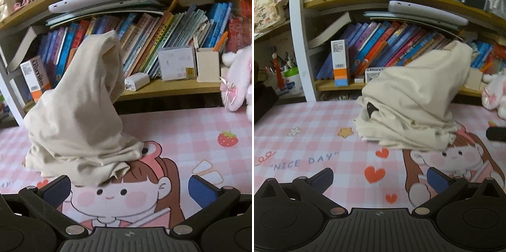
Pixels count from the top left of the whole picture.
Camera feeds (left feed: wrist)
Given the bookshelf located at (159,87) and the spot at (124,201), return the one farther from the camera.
the bookshelf located at (159,87)
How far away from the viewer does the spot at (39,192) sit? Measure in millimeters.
90 mm
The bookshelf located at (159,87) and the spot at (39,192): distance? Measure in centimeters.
36.8 cm
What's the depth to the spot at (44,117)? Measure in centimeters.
25.9 cm
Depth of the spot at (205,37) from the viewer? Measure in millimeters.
366 mm
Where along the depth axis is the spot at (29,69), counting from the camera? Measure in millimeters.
424 mm
